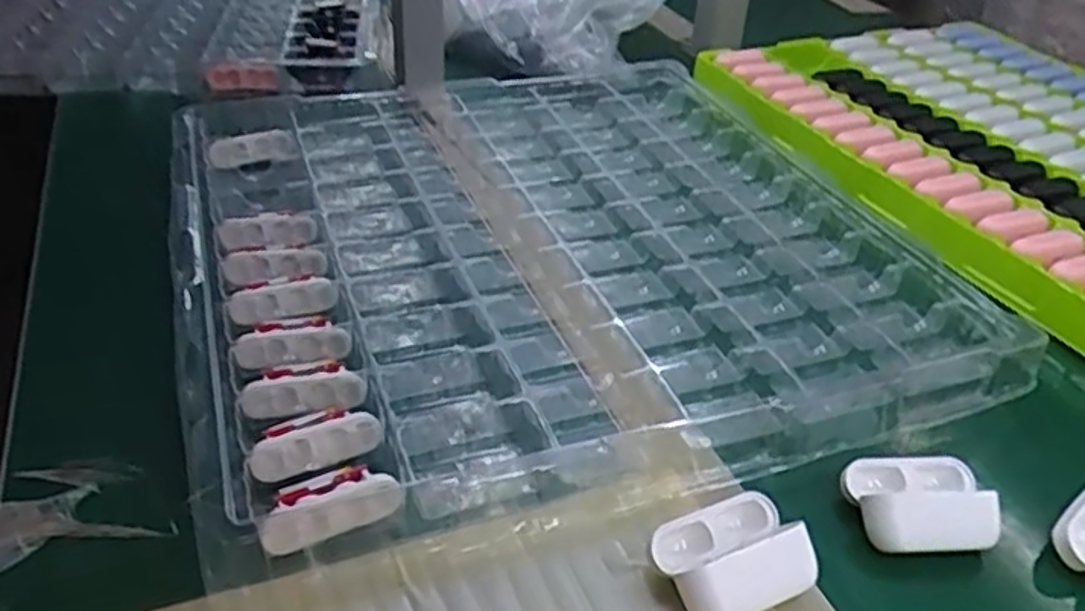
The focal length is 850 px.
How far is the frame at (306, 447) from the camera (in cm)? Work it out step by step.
Endpoints: (248, 467), (383, 426)
Physical span ≈ 6.9 cm
Span in the image = √((383 - 248)² + (467 - 426)²) = 141 px
Distance from the camera = focal length × physical span / span in the image = 850 × 6.9 / 141 = 41.6 cm
